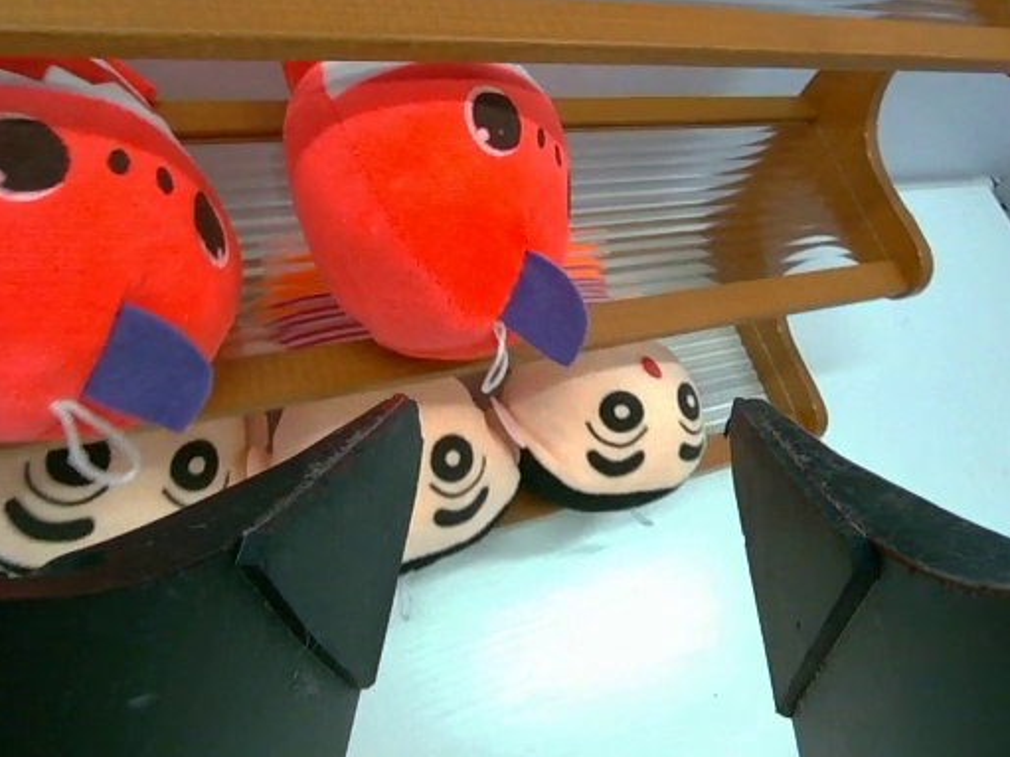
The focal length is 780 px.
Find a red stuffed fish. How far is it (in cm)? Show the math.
Position in the image: (429, 167)
Edges: (297, 212), (568, 212)
Size in the image = 568 - 297 = 271 px
Physical size ≈ 8.8 cm
Distance from the camera = focal length * physical size / size in the image = 780 * 8.8 / 271 = 25.3 cm
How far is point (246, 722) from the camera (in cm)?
7.7
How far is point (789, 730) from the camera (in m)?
0.104
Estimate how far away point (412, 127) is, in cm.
23.0
